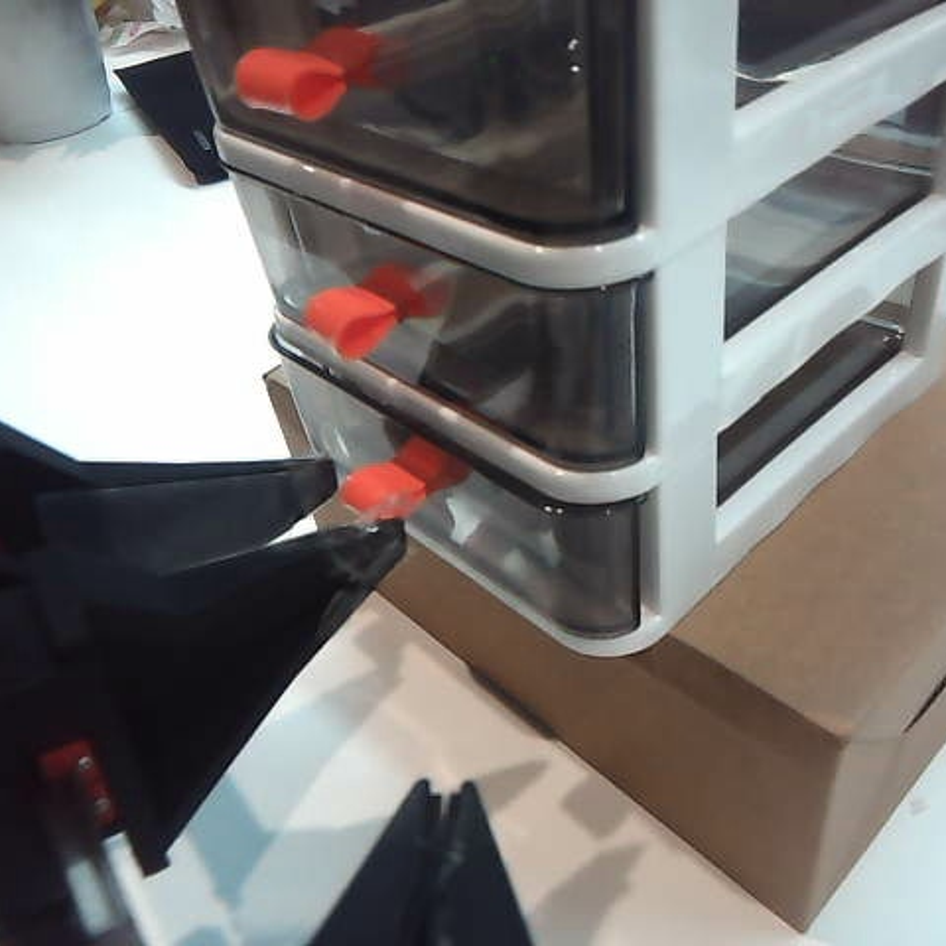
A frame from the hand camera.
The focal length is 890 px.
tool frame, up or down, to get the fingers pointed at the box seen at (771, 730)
down
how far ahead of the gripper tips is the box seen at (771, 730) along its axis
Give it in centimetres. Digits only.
8.3
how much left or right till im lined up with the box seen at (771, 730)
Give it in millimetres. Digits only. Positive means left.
-62
